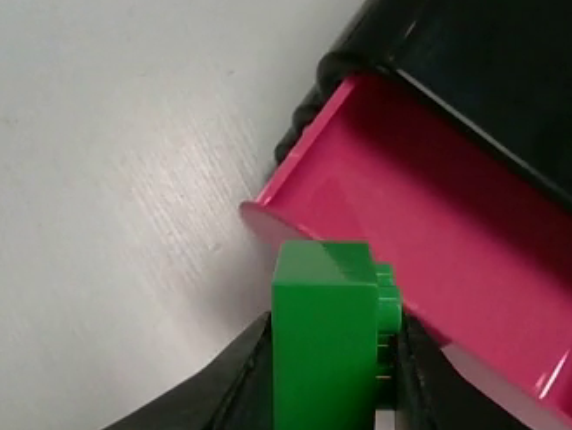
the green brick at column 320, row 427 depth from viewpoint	5 inches
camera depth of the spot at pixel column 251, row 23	18 inches
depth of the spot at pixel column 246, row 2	18 inches
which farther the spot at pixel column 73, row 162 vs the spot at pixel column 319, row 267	The spot at pixel column 73, row 162
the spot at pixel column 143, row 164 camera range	17 inches
